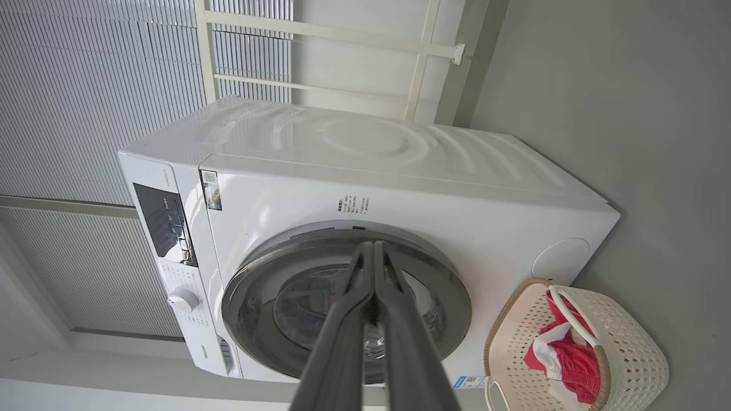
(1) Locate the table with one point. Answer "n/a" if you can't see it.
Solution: n/a
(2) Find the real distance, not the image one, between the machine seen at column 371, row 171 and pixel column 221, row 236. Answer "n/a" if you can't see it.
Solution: approximately 27.6 centimetres
